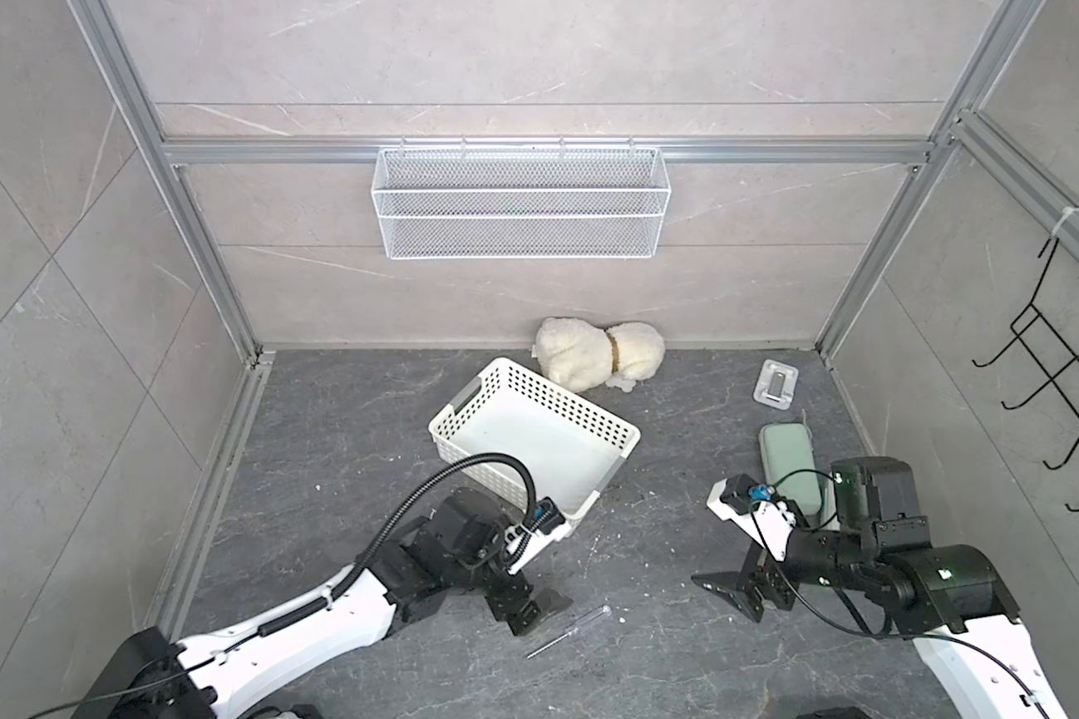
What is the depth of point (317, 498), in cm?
101.9
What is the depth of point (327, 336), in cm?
125.4
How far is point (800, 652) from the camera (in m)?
0.857
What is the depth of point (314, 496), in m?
1.022
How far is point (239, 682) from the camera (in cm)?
44.6
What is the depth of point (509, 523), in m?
0.769
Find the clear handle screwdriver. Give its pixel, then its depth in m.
(603, 612), 0.880 m
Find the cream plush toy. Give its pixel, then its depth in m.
(578, 355), 1.088 m
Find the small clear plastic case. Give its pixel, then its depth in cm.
(777, 379), 116.0 cm
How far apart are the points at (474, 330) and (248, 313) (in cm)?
45.2
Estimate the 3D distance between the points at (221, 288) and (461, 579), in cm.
77.3
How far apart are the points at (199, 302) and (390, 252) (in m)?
0.394
